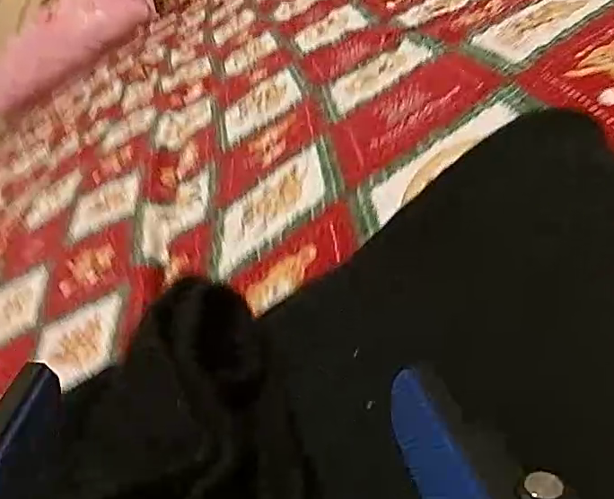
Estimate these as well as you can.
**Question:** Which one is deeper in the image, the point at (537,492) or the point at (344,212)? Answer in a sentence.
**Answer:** From the camera's viewpoint, the farther of the point at (344,212) and the point at (537,492) is the point at (344,212).

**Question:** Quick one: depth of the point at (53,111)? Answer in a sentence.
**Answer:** From where the picture was taken, the point at (53,111) is about 122.9 cm away.

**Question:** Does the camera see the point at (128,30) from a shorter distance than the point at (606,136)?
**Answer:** No.

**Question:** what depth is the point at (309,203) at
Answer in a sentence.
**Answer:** From the lens, the point at (309,203) is about 28.6 cm away.

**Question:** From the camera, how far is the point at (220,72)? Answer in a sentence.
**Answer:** The image puts the point at (220,72) at a depth of 66.4 cm.

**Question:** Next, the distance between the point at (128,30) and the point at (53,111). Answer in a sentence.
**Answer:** Measured point to point, the point at (128,30) and the point at (53,111) are 32.4 cm apart.

